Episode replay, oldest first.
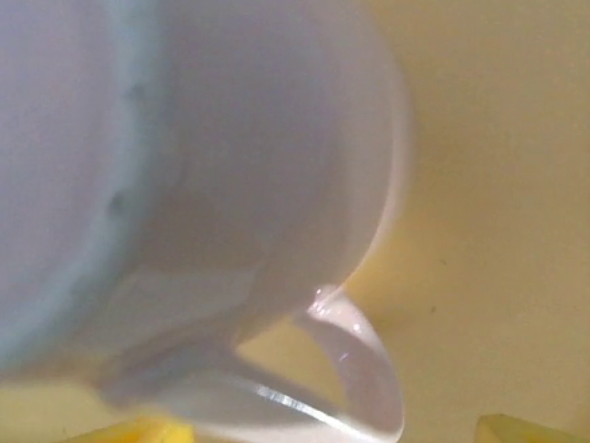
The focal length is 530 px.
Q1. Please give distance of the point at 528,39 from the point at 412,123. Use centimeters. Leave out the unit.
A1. 3.3

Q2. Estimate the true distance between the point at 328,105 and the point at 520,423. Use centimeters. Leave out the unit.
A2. 8.5

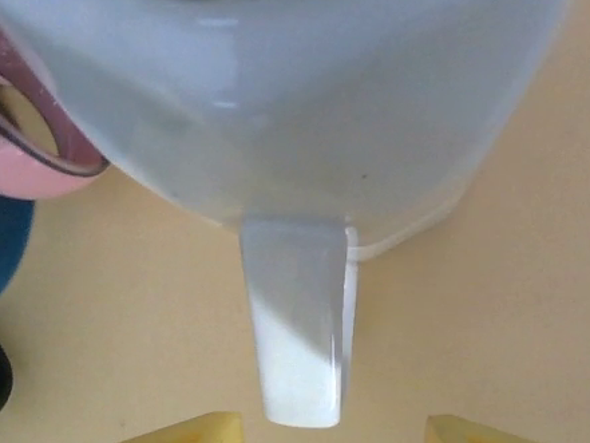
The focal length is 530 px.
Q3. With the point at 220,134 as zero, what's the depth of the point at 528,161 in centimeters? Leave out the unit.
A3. 7.4

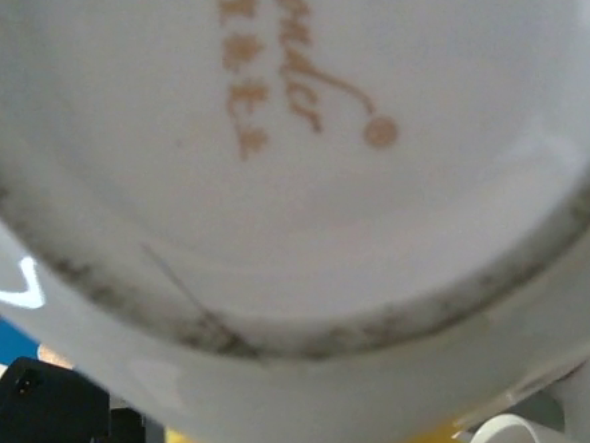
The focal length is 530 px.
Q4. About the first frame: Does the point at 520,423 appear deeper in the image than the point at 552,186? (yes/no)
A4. No

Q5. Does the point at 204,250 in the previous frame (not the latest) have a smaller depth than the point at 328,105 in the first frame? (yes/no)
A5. No

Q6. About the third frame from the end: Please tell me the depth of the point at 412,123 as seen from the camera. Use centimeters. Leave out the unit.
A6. 13.3

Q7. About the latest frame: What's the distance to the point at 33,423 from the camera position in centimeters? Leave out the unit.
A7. 22.0

